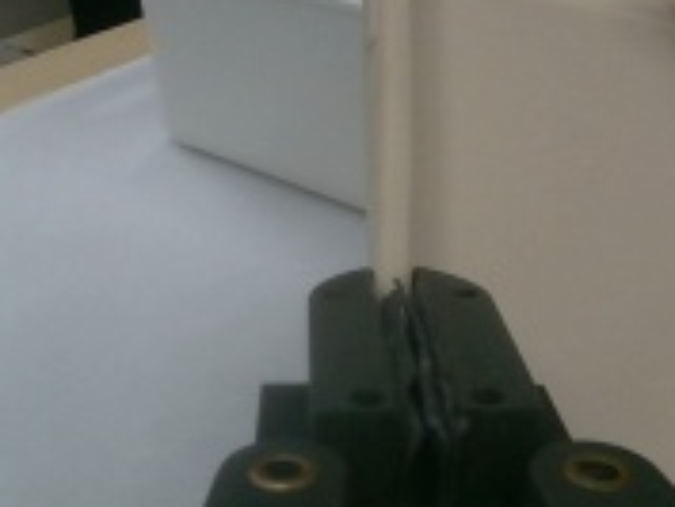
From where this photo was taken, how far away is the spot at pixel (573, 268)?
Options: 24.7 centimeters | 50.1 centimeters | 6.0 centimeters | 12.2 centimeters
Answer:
12.2 centimeters
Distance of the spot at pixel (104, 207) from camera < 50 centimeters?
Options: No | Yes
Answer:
Yes
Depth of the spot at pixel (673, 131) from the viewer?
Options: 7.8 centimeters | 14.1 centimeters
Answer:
14.1 centimeters
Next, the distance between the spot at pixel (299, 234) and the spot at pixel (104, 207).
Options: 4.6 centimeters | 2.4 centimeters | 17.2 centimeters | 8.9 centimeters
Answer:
8.9 centimeters
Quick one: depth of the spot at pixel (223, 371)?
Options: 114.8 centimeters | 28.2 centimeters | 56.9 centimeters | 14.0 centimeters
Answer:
28.2 centimeters
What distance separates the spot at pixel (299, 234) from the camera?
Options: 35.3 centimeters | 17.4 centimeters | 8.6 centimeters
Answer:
35.3 centimeters
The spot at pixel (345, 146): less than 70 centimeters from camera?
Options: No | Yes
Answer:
Yes
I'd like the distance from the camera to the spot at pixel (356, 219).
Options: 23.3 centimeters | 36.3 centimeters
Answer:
36.3 centimeters
